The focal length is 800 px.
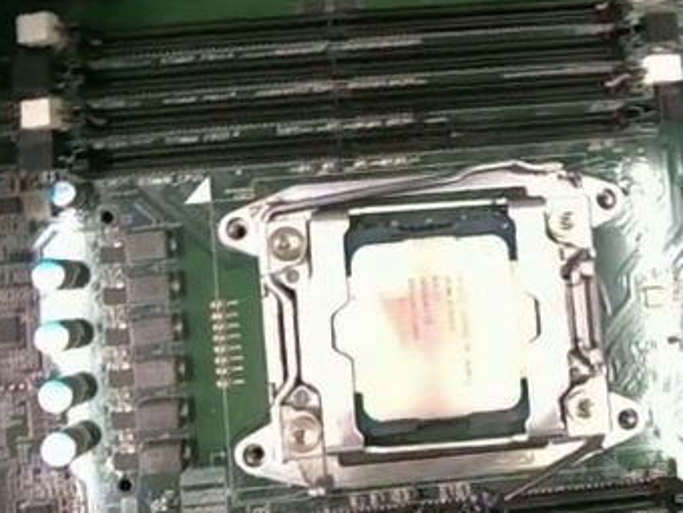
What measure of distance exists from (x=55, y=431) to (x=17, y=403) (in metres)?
0.012

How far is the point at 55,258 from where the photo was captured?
20.0cm

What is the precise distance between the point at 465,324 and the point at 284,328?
0.045m

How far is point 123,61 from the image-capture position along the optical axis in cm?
20.6

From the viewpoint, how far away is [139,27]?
0.206m

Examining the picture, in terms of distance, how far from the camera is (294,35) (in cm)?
20.4

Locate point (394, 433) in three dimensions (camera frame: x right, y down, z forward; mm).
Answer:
(14, 44, 200)

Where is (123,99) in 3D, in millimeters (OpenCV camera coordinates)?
(-55, -40, 206)

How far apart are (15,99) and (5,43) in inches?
0.60

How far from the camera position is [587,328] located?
0.196 m

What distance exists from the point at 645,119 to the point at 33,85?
148 millimetres

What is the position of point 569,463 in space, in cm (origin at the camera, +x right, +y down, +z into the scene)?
(5.8, 5.3, 20.0)

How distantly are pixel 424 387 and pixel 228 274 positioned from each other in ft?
0.187

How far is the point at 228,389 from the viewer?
0.205 metres

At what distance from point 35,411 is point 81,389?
1.4cm

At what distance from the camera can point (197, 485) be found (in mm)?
204

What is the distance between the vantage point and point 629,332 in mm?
202

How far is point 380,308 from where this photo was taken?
19.7 cm
